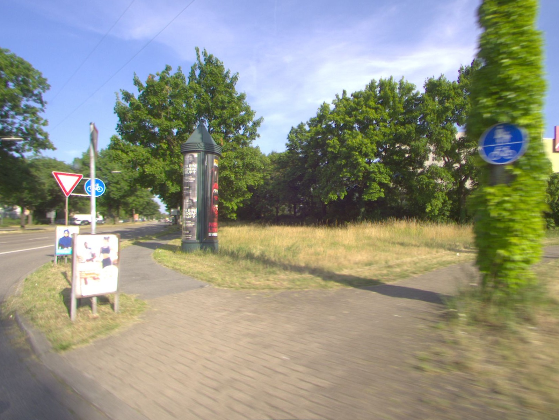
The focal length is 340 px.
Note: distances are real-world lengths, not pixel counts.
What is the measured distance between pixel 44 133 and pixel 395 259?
27.9 m

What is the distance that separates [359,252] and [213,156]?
6.99 meters

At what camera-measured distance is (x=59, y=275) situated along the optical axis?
9344 mm

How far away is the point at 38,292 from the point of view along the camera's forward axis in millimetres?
7116

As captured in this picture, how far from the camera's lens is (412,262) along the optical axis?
10462 mm

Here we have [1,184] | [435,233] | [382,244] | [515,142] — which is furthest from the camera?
[1,184]

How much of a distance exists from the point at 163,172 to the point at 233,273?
12.5 meters

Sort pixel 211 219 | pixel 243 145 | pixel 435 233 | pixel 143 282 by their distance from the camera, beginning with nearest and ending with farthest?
pixel 143 282
pixel 211 219
pixel 435 233
pixel 243 145

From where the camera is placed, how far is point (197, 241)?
13712 millimetres

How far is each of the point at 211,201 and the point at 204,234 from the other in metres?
1.32

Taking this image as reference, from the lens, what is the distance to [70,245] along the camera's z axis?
492cm

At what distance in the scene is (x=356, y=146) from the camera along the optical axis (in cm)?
2791

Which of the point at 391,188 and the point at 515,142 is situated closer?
the point at 515,142

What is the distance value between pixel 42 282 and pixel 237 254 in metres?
5.55

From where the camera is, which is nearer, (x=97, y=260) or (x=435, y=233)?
(x=97, y=260)

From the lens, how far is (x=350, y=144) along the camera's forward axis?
2860cm

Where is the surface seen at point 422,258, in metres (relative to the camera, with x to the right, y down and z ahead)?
(4.88, 1.57, 11.55)

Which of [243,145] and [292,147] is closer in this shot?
[243,145]

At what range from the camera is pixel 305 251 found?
12.2 m

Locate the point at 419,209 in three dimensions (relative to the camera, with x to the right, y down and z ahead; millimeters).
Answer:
(12016, -74, 29139)

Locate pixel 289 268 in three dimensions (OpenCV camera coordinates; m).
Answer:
(0.26, 1.46, 8.96)

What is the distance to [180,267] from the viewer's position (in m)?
10.3

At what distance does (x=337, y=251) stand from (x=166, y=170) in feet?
40.2
